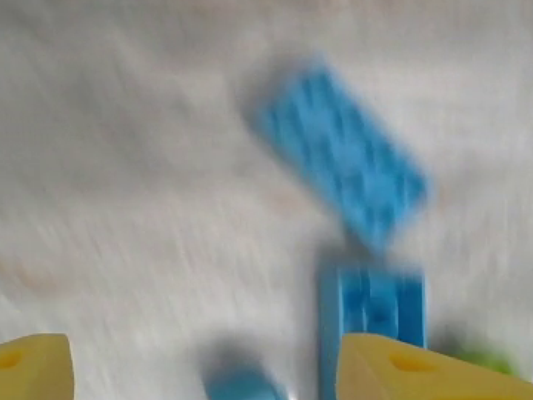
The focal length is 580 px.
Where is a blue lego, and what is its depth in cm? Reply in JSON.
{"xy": [314, 125], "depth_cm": 20.3}
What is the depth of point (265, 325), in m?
0.22
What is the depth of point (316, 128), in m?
0.20
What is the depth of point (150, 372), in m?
0.21
